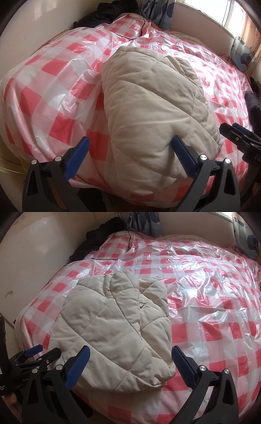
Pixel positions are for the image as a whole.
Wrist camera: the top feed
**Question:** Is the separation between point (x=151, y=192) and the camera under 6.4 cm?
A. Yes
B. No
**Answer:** B

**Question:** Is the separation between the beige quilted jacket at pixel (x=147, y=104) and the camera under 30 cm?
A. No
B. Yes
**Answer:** B

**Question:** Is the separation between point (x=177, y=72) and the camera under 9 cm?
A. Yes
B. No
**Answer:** B

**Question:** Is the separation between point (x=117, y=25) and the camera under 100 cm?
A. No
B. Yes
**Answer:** B

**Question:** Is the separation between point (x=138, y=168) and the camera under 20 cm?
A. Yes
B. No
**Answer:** A

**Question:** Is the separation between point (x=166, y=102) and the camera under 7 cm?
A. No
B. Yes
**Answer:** A

